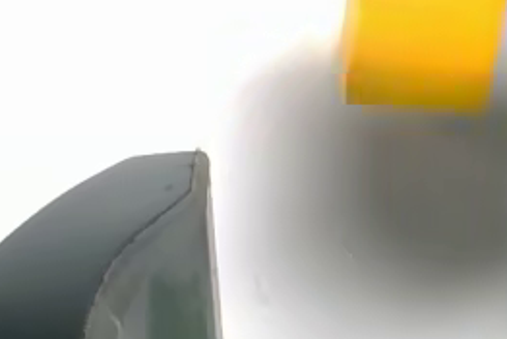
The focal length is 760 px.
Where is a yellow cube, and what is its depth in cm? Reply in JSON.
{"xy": [424, 16], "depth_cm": 21.0}
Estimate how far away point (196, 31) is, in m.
0.257
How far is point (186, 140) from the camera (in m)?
0.273
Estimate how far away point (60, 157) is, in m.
0.282
